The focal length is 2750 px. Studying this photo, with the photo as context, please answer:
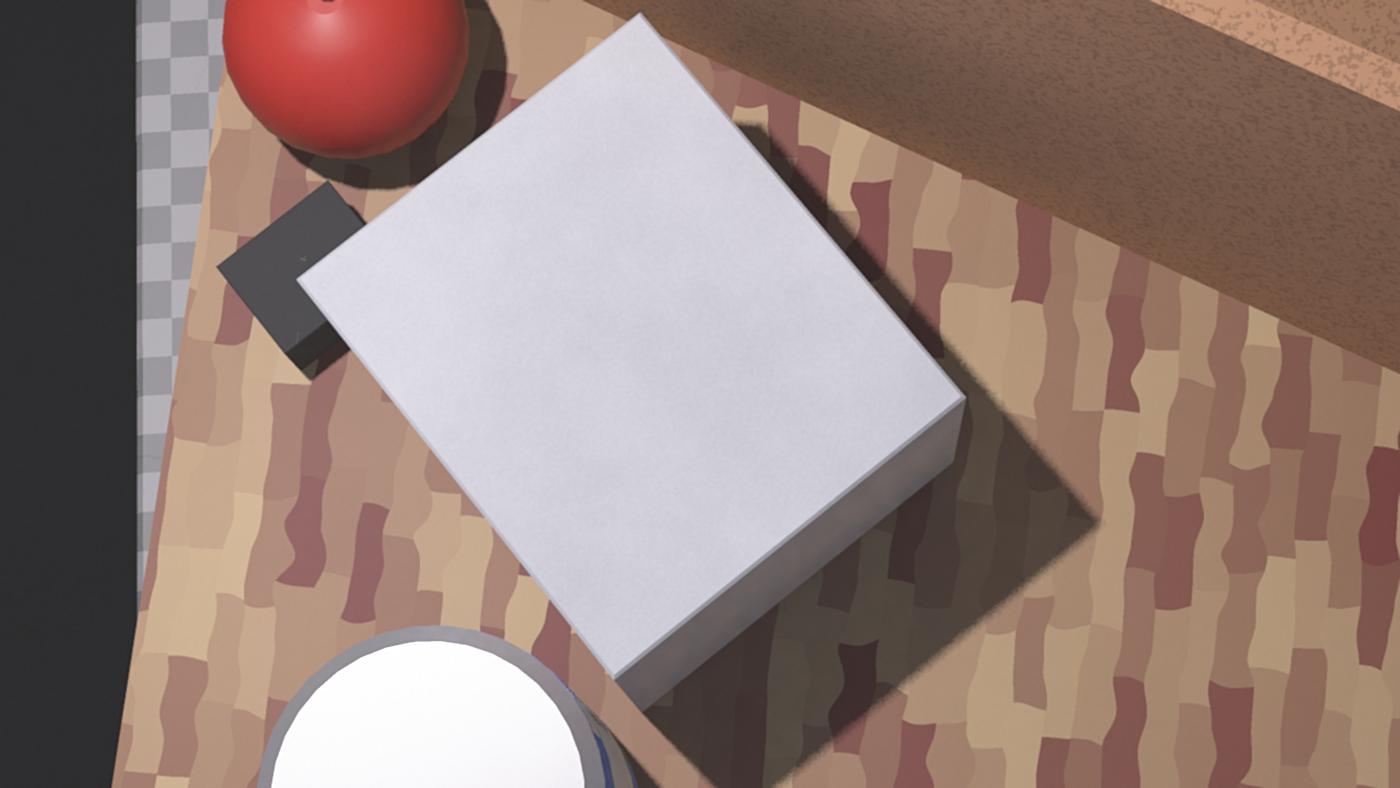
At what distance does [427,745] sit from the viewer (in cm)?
57.5

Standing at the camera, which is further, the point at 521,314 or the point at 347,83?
the point at 347,83

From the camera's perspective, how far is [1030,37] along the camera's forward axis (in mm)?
589

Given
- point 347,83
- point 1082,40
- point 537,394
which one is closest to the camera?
point 1082,40

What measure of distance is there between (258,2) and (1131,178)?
0.707ft

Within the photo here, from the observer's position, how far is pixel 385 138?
0.684 metres

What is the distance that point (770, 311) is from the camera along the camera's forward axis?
0.619 meters

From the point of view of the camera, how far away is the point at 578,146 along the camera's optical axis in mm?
629

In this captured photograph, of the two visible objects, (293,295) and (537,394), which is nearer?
(537,394)

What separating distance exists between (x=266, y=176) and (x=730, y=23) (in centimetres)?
13.1

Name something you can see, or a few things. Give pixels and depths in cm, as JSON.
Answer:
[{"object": "box", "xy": [641, 360], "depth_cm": 61.8}]

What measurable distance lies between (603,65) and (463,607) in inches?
5.79

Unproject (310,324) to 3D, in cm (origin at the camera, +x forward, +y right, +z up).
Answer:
(68.8, -9.7, 1.7)

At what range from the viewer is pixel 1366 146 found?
55.6 cm

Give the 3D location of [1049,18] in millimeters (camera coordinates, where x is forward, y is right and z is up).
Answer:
(573, 73, 78)

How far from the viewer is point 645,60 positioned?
0.633m

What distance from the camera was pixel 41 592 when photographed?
141.8 cm

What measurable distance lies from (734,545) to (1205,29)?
156mm
